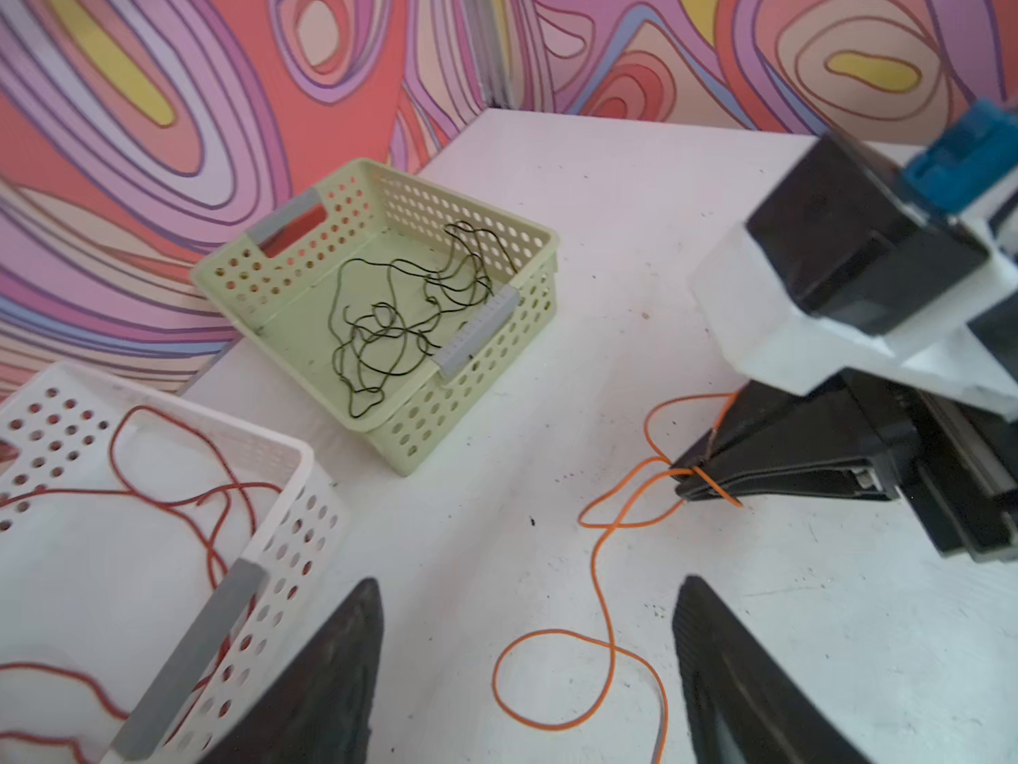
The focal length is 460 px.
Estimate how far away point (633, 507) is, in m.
0.309
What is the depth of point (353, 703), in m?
0.079
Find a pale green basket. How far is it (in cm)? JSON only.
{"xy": [390, 211], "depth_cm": 54.0}
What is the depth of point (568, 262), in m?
0.474
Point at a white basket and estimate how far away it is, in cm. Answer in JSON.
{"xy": [70, 582], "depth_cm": 34.3}
